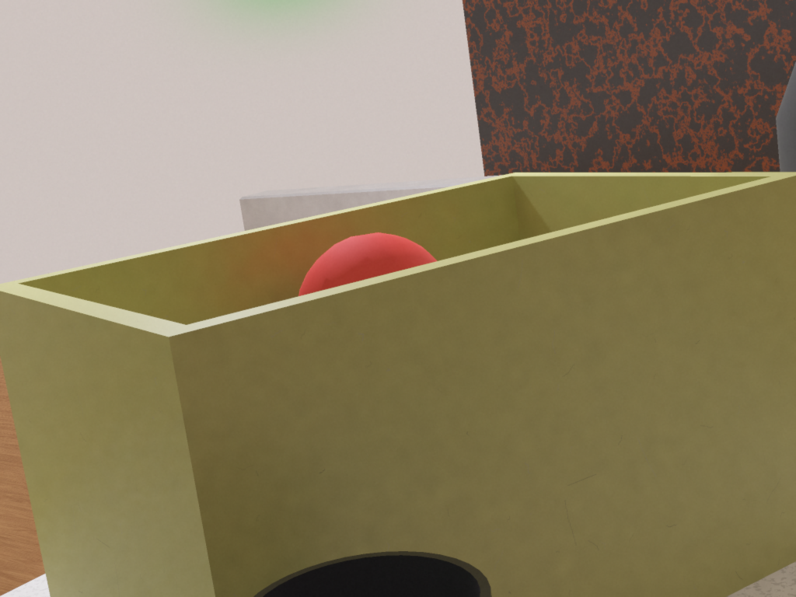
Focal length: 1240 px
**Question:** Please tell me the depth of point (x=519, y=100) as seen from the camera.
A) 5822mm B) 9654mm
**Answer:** A

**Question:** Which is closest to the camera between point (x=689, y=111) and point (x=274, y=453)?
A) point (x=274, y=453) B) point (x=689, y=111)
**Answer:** A

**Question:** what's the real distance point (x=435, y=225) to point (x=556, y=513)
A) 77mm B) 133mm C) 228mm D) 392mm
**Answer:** C

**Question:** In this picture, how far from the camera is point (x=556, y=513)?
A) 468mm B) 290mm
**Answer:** A

